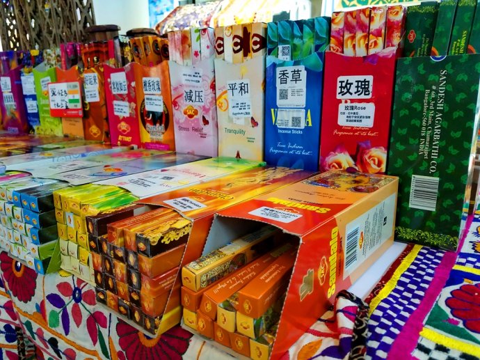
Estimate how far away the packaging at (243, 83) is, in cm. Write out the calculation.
Edge pixels: (241, 23), (237, 158)
Physical size ≈ 19.9 cm
Apparent size = sqrt((241 - 237)^2 + (158 - 23)^2) = 135 px
Focal length ≈ 360 px
Distance from the camera = focal length * physical size / apparent size = 360 * 19.9 / 135 = 53.1 cm
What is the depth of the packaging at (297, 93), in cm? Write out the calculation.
Edge pixels: (300, 20), (287, 167)
Physical size ≈ 20.3 cm
Apparent size = sqrt((300 - 287)^2 + (167 - 20)^2) = 148 px
Distance from the camera = focal length * physical size / apparent size = 360 * 20.3 / 148 = 49.4 cm
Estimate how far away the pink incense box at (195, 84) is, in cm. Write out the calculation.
Edge pixels: (192, 28), (197, 155)
Physical size ≈ 20.2 cm
Apparent size = sqrt((197 - 192)^2 + (155 - 28)^2) = 127 px
Distance from the camera = focal length * physical size / apparent size = 360 * 20.2 / 127 = 57.3 cm
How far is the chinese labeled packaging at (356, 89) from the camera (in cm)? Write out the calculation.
Edge pixels: (369, 7), (348, 169)
Physical size ≈ 20.6 cm
Apparent size = sqrt((369 - 348)^2 + (169 - 7)^2) = 163 px
Distance from the camera = focal length * physical size / apparent size = 360 * 20.6 / 163 = 45.5 cm
